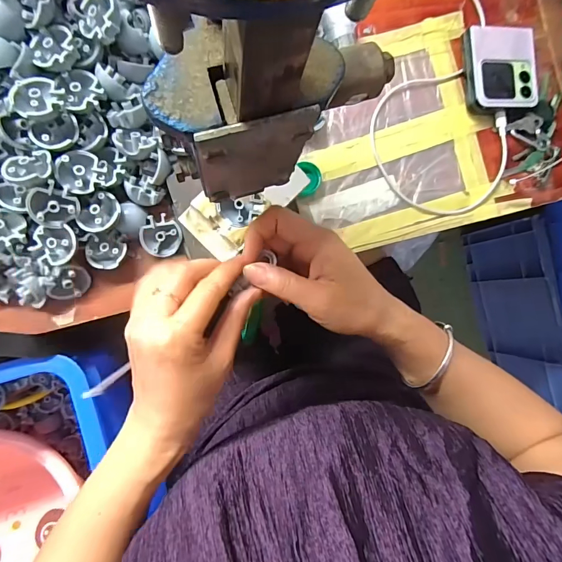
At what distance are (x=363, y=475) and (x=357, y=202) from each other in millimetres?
263

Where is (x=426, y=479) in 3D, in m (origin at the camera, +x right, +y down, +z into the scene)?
(0.085, 0.115, 0.219)

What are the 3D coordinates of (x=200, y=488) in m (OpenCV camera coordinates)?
(-0.053, 0.136, 0.247)

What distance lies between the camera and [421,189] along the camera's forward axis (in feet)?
1.34

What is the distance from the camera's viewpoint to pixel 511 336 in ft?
3.47

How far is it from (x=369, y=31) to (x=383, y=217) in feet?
0.69

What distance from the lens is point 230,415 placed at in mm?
448

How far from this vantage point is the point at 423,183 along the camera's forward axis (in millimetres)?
408

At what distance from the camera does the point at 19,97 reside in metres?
0.30

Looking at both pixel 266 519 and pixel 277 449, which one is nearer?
pixel 266 519

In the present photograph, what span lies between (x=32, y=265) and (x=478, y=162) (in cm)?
46.2

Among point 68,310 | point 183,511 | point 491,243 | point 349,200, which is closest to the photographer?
point 183,511

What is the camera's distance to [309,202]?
1.284ft

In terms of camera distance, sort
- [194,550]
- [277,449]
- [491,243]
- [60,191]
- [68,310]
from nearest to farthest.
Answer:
[194,550], [277,449], [60,191], [68,310], [491,243]

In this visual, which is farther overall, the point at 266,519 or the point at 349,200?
the point at 349,200

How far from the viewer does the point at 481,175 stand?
0.42m

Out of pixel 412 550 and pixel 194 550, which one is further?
pixel 194 550

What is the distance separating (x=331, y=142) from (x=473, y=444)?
0.30 metres

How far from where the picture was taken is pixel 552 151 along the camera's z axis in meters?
0.43

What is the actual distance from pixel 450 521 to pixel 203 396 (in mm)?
154

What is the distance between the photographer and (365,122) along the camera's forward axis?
402 mm

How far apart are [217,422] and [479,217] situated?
382mm

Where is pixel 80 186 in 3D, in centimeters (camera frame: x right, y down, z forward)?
(-16.9, -7.9, 31.6)
